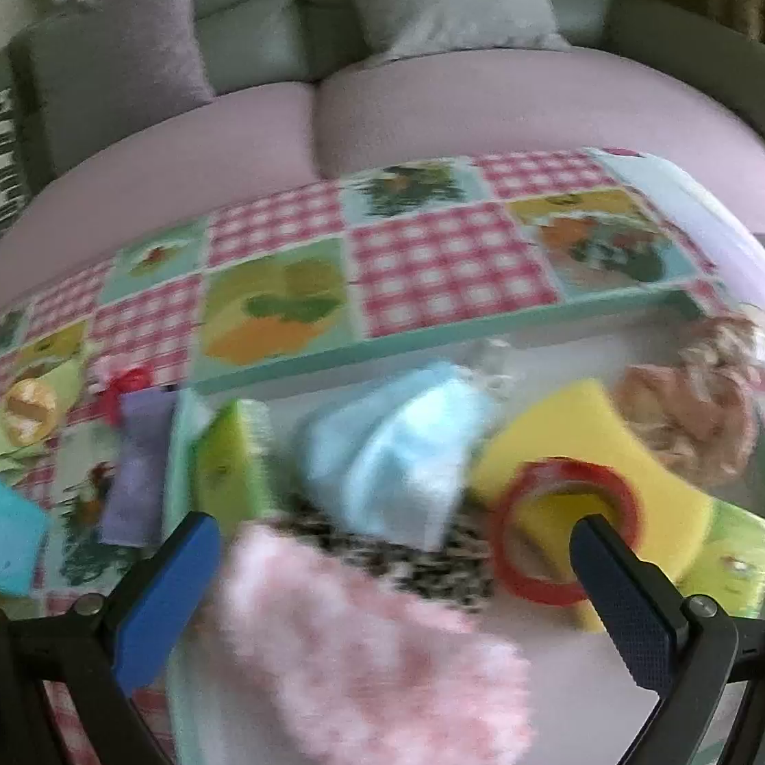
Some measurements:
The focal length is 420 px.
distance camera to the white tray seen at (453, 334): 8.3in
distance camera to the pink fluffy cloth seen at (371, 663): 4.6in
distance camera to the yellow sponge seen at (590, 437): 6.3in
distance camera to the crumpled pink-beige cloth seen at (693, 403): 6.2in
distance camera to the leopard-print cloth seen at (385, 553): 6.1in
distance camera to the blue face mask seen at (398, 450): 6.1in
